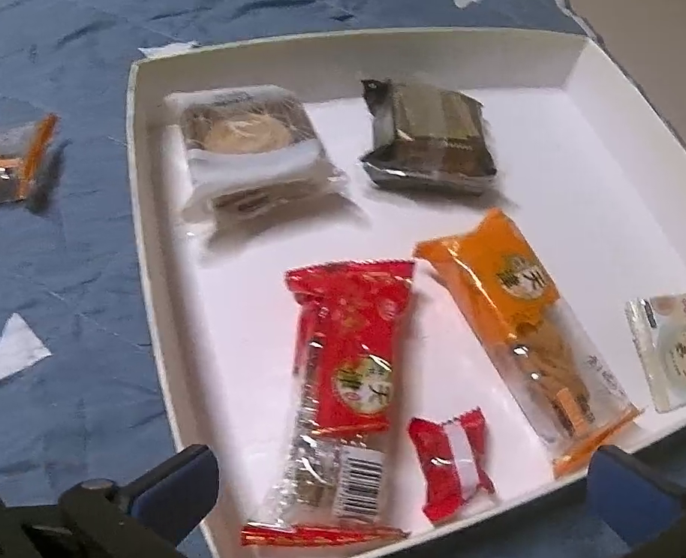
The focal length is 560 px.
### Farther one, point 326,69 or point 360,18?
Point 360,18

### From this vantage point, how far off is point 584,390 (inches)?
Around 9.1in

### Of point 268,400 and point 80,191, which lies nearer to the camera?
Point 268,400

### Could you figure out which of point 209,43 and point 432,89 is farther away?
Point 209,43

